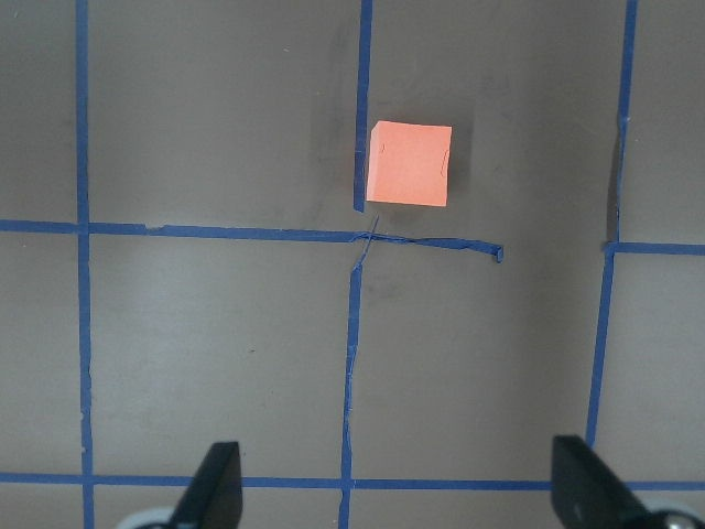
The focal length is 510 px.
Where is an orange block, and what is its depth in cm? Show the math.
Location: (408, 173)
Edges: (406, 203), (412, 124)
Size in pixels = sqrt((412 - 406)**2 + (203 - 124)**2) = 79 px
Actual size ~ 6.2 cm
Distance = focal length * actual size / size in pixels = 510 * 6.2 / 79 = 40.0 cm
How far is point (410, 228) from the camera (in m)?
0.467
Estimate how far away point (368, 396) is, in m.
0.484
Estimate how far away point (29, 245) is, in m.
0.452
